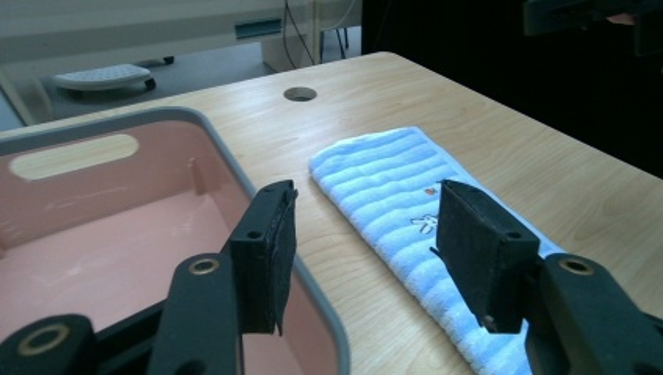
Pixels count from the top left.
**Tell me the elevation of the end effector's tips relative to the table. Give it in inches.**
5.8 inches

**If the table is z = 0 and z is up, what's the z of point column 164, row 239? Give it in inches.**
0.0 inches

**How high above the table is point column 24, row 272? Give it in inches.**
0.0 inches

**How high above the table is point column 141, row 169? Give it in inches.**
1.6 inches

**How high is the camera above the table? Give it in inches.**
8.9 inches

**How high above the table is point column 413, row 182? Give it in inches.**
0.6 inches

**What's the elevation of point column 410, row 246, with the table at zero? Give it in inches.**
0.8 inches

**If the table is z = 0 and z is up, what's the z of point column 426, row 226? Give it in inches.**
0.6 inches

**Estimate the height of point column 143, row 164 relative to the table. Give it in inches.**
1.7 inches

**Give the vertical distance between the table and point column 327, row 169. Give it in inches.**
0.8 inches

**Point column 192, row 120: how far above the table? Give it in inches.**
3.2 inches

